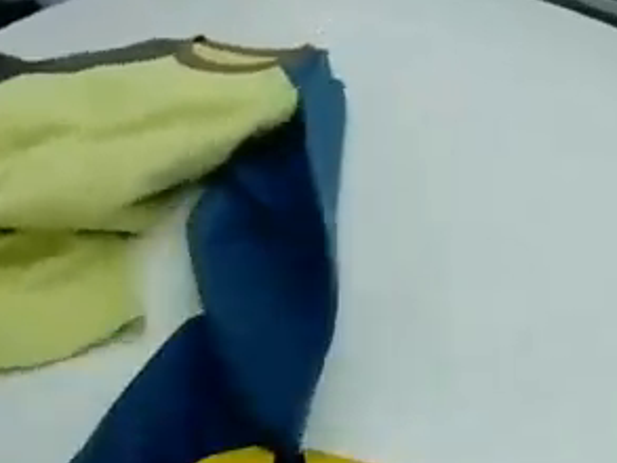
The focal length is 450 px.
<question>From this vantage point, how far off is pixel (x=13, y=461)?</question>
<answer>About 12.0 cm</answer>
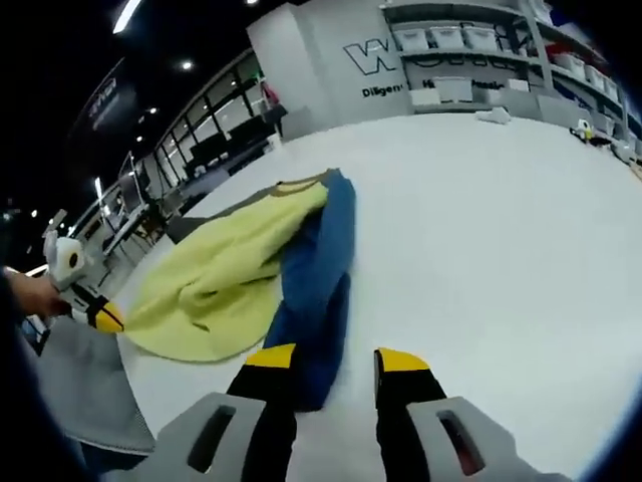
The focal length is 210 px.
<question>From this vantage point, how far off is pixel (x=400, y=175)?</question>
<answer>About 30.3 cm</answer>
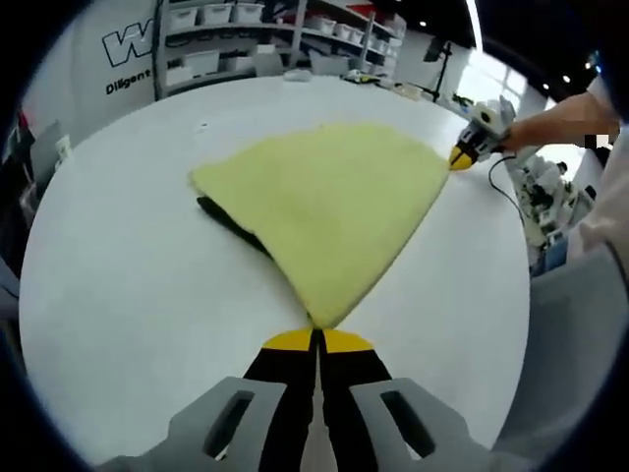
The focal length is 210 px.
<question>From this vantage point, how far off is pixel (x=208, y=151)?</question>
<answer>About 24.7 cm</answer>
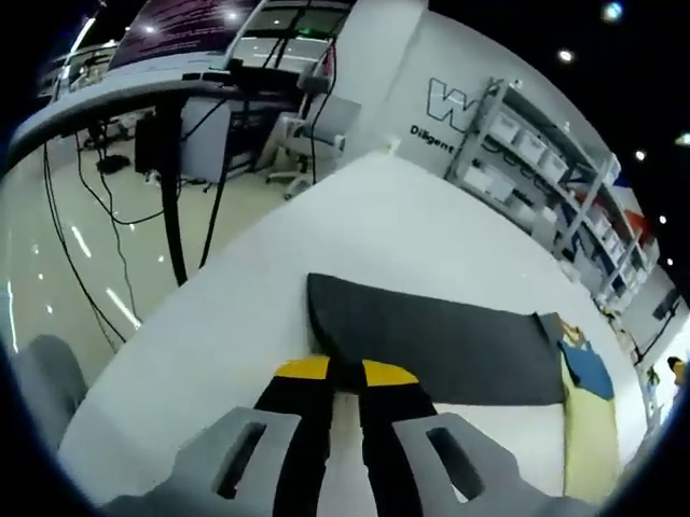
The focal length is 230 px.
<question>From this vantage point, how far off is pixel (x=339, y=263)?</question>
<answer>About 21.1 cm</answer>
